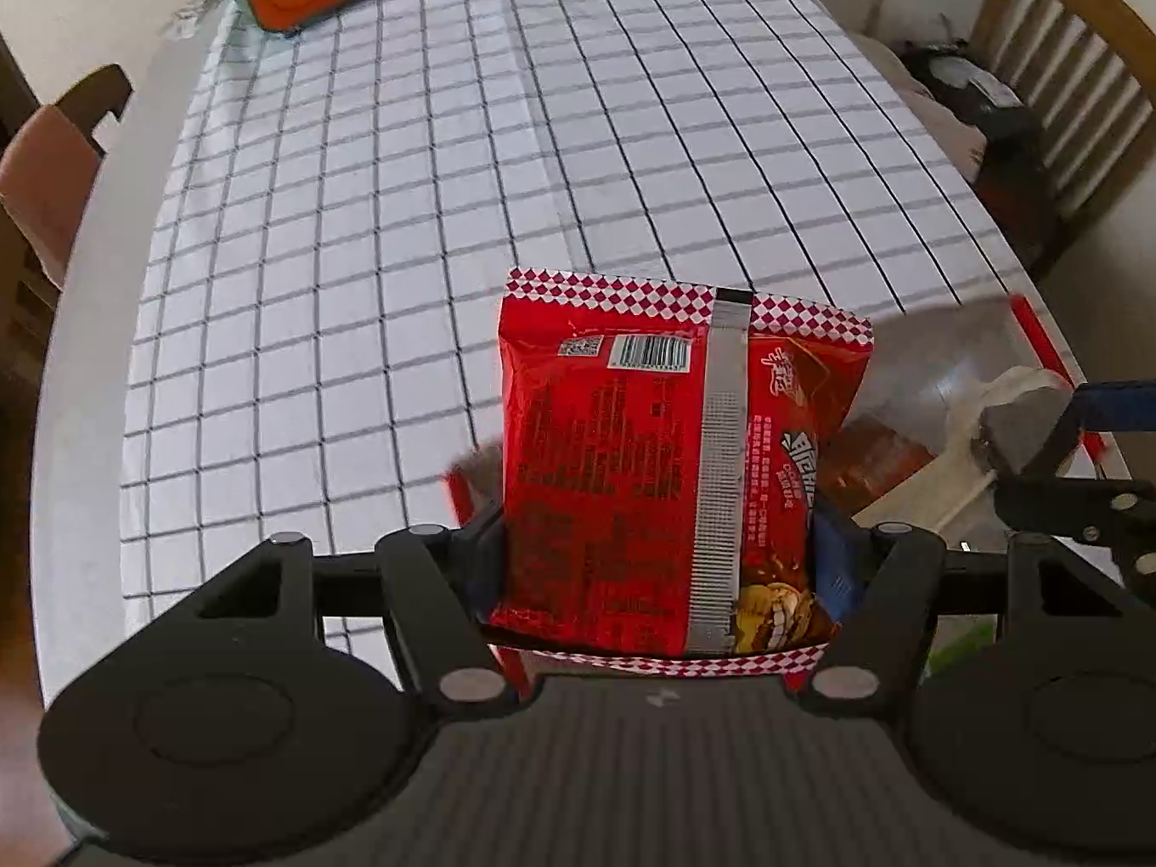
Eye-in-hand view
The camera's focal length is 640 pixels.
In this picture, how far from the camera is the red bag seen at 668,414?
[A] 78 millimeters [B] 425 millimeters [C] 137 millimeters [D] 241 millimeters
C
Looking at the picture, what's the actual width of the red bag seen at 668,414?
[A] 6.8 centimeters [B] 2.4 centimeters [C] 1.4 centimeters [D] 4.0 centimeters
A
